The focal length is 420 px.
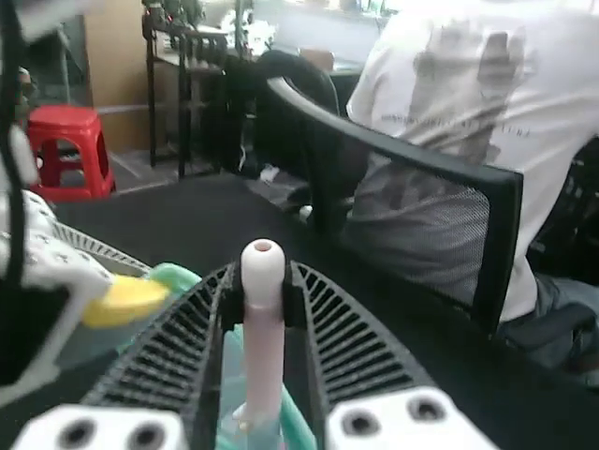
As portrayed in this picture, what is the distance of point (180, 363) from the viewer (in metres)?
0.092

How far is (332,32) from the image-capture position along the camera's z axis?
213.9cm

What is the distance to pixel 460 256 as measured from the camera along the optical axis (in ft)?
2.075

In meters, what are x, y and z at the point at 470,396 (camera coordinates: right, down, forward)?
(0.165, 0.165, 0.400)

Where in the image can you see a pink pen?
[263, 356]

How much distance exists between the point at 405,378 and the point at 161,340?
0.181ft

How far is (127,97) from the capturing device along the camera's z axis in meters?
2.253

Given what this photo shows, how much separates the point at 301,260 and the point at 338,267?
0.049 m

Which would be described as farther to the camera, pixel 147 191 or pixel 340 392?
pixel 147 191

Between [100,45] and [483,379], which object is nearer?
[483,379]

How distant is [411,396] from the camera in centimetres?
8.0

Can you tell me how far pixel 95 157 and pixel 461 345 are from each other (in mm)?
1553

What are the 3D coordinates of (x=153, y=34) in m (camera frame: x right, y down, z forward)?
(-0.688, -0.905, 2.091)

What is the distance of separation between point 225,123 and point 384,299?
1.786 m

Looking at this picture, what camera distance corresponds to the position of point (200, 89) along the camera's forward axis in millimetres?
2185

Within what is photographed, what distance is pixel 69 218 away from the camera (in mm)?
589

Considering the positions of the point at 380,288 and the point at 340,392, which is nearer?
the point at 340,392

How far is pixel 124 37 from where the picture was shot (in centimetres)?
211.2
